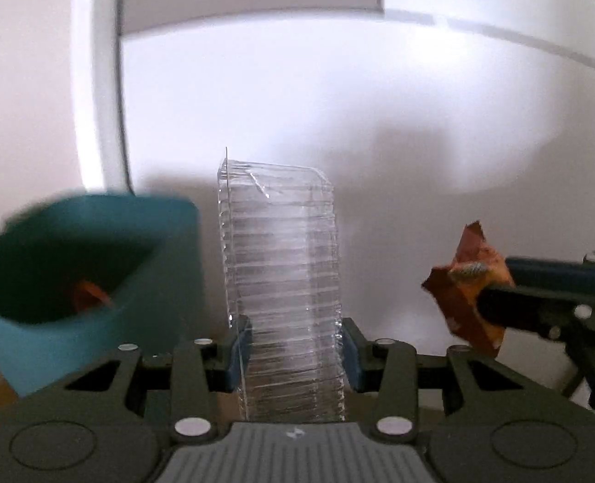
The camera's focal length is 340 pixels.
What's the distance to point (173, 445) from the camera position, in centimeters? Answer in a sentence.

Point (173, 445) has a depth from the camera of 5.5 centimeters.

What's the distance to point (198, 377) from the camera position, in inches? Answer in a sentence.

Point (198, 377) lies at roughly 3.1 inches from the camera.

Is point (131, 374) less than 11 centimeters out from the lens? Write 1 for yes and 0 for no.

1

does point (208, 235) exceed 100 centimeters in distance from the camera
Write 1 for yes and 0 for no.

0

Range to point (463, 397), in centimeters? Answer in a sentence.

The depth of point (463, 397) is 6.7 centimeters.

